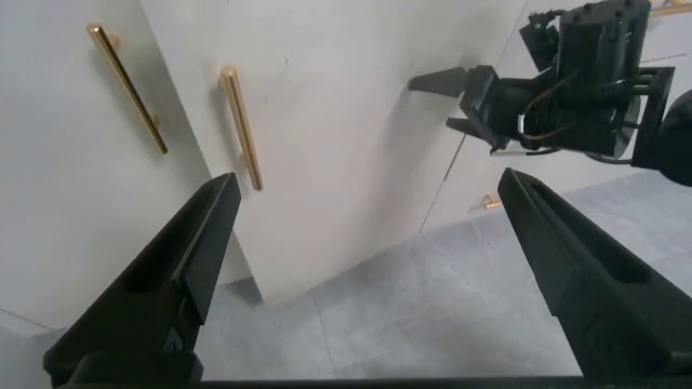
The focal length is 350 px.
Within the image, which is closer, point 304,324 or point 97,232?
point 97,232

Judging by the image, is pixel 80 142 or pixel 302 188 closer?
pixel 80 142

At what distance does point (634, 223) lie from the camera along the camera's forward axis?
985 millimetres

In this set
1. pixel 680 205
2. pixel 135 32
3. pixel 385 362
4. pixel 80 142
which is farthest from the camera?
pixel 680 205

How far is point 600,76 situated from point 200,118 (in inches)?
12.31

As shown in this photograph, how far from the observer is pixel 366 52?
1.036 feet

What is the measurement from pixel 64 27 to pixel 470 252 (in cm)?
85.0

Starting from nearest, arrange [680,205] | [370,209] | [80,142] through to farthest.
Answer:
[80,142]
[370,209]
[680,205]

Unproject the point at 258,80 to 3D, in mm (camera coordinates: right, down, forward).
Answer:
(-73, -101, 300)

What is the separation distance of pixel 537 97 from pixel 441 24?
0.11 m

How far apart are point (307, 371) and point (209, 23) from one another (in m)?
0.66

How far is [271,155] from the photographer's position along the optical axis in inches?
14.72

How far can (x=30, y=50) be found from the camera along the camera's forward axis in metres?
0.23

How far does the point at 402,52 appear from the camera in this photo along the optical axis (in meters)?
0.33

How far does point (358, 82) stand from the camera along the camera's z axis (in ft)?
1.12

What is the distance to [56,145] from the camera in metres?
0.29

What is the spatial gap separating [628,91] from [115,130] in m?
0.40

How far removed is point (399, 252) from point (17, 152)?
72.1 centimetres

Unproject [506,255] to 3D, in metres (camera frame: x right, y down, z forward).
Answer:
(0.406, 0.142, 0.879)

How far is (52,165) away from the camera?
31.0cm

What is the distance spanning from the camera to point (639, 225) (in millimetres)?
983

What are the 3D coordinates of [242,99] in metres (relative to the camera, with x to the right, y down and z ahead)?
(-0.085, -0.082, 0.292)
